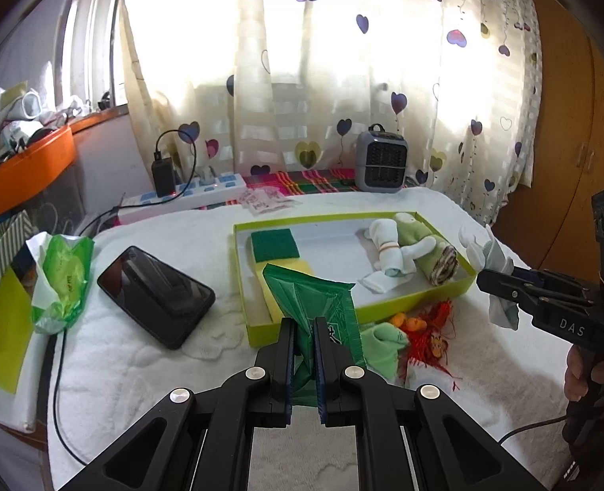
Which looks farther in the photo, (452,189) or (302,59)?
(452,189)

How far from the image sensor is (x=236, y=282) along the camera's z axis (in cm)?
26.1

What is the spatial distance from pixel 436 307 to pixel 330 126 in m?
0.452

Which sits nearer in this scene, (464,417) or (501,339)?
(464,417)

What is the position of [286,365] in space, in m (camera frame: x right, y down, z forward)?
(-0.005, 0.042, 0.078)

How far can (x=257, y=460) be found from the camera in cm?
12.2

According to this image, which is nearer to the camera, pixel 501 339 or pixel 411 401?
pixel 411 401

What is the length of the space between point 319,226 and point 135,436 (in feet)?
0.994

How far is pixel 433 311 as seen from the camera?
0.744ft

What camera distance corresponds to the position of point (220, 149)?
0.485 m

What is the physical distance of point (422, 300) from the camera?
230mm

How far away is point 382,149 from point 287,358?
47.2 centimetres

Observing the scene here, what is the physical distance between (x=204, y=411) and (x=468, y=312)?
30.3 cm

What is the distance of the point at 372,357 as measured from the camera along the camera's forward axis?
0.574 feet

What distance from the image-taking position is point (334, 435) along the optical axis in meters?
0.142

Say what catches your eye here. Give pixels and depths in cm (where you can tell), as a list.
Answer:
- power strip [190,192]: 41.1 cm
- green sock [385,341]: 18.5 cm
- green wrapper [64,282]
- lime-green tray [381,303]: 20.6 cm
- black phone [155,296]: 22.0 cm
- green foil packet [317,305]: 13.3 cm

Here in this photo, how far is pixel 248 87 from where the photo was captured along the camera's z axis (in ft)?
1.267

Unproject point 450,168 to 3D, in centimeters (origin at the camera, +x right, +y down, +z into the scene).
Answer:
(50.1, -26.8, 69.1)
